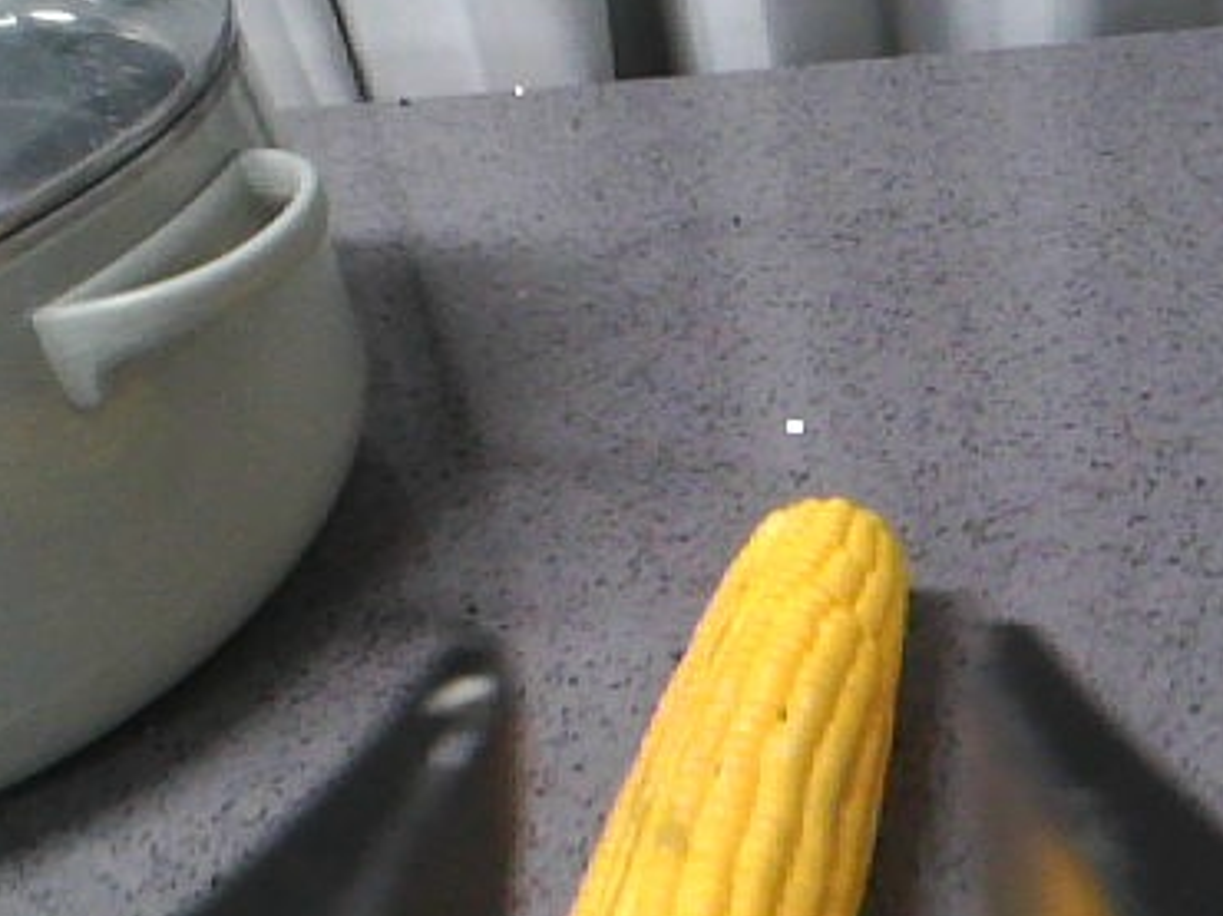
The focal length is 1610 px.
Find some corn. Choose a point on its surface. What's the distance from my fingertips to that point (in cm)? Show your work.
Where the fingertips would meet: at (746, 739), depth ≈ 11.7 cm
Corn: at (742, 848), depth ≈ 28.6 cm
Forward = object depth − fingertip depth = 28.6 − 11.7 = 16.9 cm
Right of the fingertips ≈ 0.0 cm
Down from the fingertips ≈ 6.5 cm
Straight-line distance = √(forward² + right² + down²) = √(16.9² + 0.0² + 6.5²) = 18.1 cm
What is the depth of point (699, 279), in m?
0.542
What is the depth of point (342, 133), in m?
0.679
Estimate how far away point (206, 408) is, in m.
0.370
